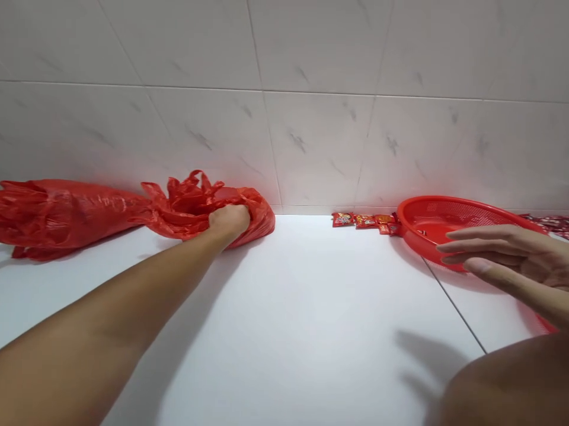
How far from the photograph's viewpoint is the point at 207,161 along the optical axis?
0.59 metres

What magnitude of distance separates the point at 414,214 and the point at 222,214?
57.7 cm

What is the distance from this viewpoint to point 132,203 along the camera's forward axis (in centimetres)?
67.6

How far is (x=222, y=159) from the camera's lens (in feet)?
1.87

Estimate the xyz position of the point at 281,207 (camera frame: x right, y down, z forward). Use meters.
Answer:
(-0.004, -0.026, 0.667)

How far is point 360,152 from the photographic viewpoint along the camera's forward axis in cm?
48.1

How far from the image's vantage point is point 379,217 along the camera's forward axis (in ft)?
1.95

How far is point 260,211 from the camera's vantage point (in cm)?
48.0

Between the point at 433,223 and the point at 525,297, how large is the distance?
0.58 metres

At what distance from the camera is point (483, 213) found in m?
0.49

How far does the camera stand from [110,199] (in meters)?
0.65

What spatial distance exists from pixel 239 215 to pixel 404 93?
0.52 m

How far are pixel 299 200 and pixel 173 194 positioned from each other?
325 mm

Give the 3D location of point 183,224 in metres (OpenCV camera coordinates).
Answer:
(-0.210, 0.034, 0.471)

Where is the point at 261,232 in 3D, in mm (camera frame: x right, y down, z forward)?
(-59, 72, 560)

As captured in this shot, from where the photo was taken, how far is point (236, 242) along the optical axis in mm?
506
